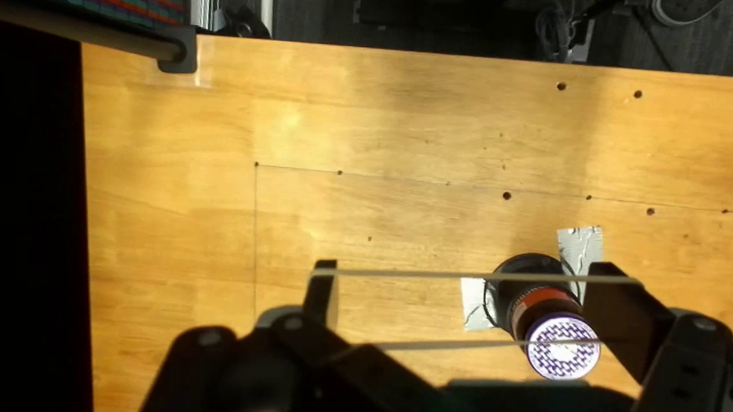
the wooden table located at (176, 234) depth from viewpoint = 60 centimetres
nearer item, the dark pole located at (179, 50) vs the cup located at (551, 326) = the cup
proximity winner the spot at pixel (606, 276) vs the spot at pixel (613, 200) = the spot at pixel (606, 276)
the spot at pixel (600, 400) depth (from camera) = 9 centimetres
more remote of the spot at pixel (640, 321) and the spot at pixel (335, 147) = the spot at pixel (335, 147)
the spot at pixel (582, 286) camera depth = 51 centimetres
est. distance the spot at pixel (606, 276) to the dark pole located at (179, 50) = 53 centimetres
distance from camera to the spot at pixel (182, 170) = 58 centimetres
